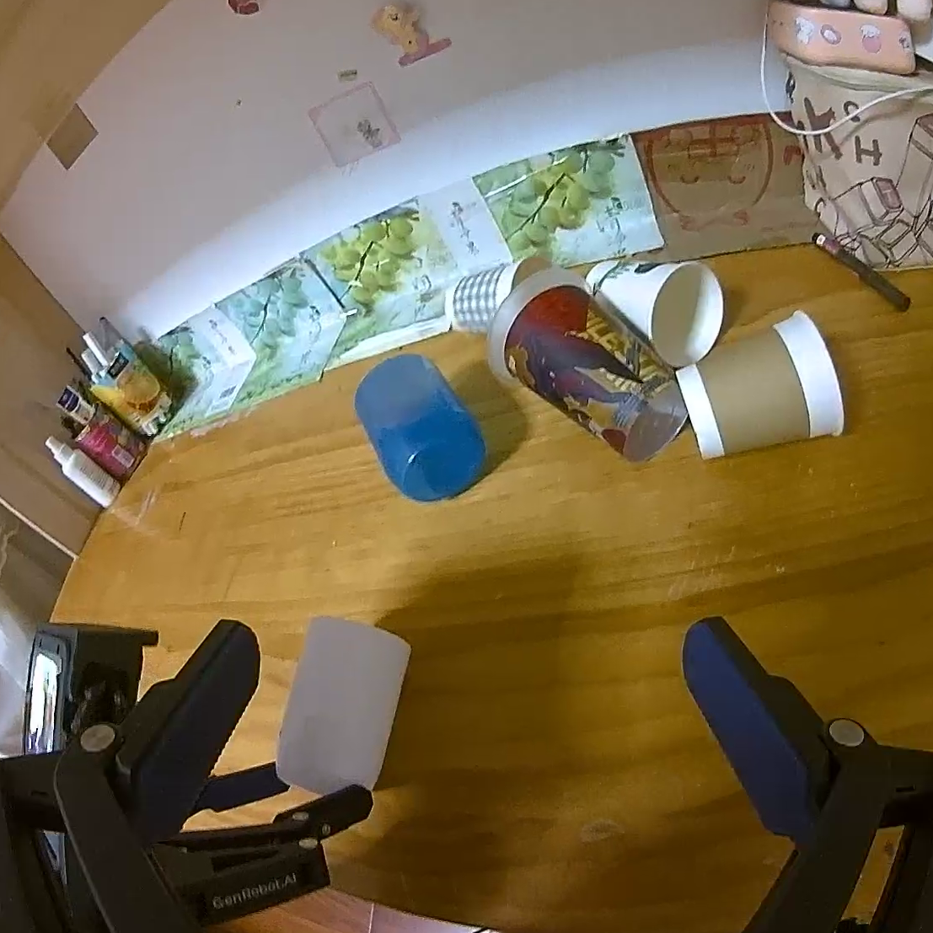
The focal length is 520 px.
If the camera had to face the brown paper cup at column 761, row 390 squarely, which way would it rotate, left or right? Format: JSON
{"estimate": "right"}
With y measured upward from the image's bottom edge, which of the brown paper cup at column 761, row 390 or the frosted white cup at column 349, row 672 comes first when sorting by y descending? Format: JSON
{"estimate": "the brown paper cup"}
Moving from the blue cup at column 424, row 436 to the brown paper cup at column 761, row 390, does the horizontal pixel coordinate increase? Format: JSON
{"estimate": "yes"}
